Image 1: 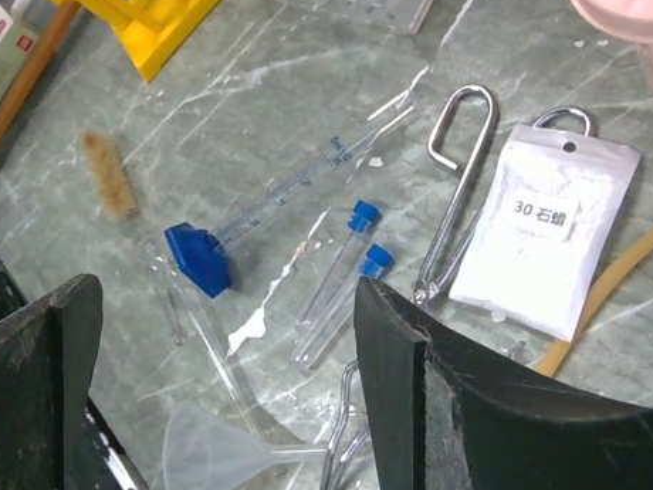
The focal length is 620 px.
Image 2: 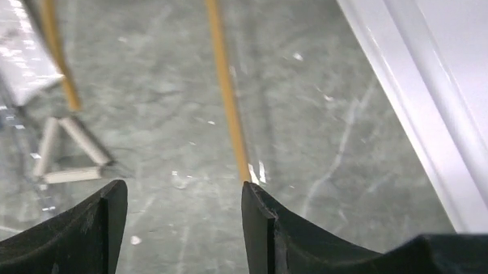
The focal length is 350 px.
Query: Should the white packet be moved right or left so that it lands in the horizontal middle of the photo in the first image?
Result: left
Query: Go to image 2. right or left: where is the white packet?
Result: left
